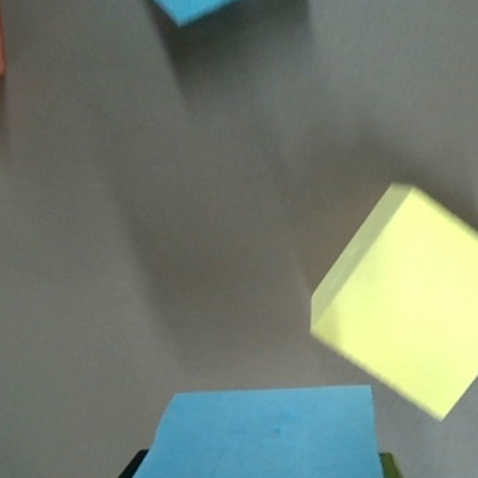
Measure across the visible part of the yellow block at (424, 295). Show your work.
Physical span ≈ 6.3 cm
Opposite edges: (369, 372), (473, 229)
Span in pixels = √((473 − 369)² + (372 − 229)²) = 177 px
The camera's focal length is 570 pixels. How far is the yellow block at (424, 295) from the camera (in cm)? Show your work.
Depth = focal length × physical span ÷ span in pixels = 570 × 6.3 ÷ 177 = 20.3 cm
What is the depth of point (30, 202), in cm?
25.9
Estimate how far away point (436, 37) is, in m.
0.242
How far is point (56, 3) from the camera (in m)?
0.242
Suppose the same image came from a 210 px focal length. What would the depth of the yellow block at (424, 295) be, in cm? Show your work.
Depth = focal length × physical span ÷ span in pixels = 210 × 6.3 ÷ 177 = 7.5 cm
